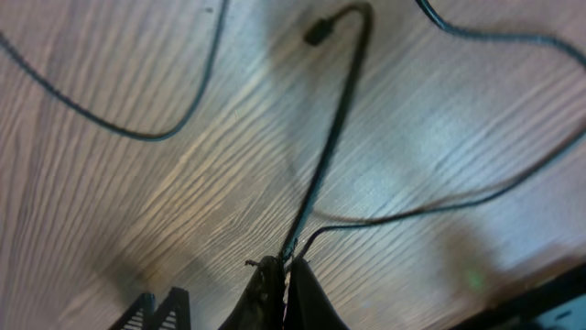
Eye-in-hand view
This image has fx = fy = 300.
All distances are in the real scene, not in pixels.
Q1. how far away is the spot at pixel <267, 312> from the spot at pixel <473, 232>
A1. 287 mm

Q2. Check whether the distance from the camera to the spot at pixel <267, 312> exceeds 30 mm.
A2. Yes

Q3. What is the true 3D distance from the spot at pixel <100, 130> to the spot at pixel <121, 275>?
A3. 181 mm

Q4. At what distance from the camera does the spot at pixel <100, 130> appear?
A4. 246 mm

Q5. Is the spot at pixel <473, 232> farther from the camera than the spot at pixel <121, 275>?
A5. No

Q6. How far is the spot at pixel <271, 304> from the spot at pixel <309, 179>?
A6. 199 mm

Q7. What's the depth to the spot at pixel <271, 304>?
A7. 63 mm

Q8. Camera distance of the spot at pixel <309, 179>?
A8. 260 mm

